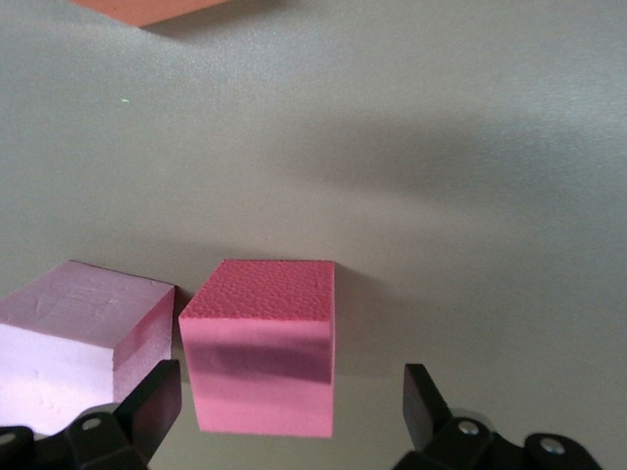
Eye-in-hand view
(1) So how far away from us is the red cube located at (x=263, y=357) in this picture?
Solution: About 152 mm
(2) Checking: how far is pixel (x=224, y=67) from my camera right now?
Solution: About 171 mm
(3) Let me know whether the pink cube located at (x=83, y=338) is farther from the camera than 100 mm. Write 1 for yes and 0 for no.
Solution: 1
(4) distance from camera to pixel (x=67, y=208)?
Solution: About 201 mm
(5) What's the distance to pixel (x=413, y=61) from the camera position?
Solution: About 164 mm
(6) how far apart the pink cube located at (x=83, y=338) and the red cube located at (x=263, y=357)
Solution: About 78 mm
